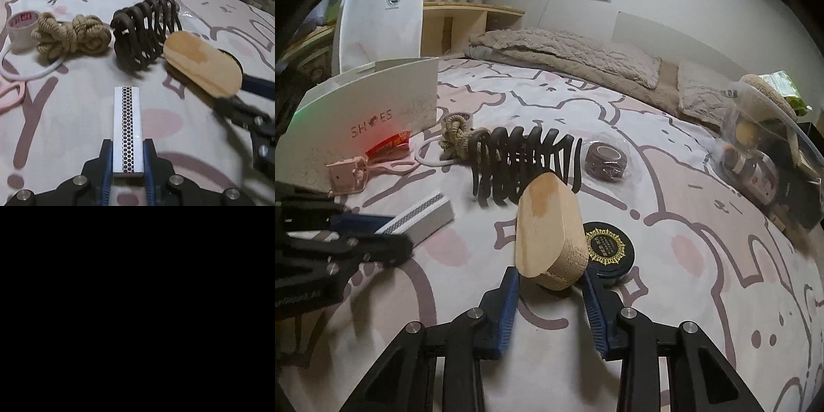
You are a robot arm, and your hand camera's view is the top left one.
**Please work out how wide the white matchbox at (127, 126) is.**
0.8 in

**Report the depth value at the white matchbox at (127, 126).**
5.0 in

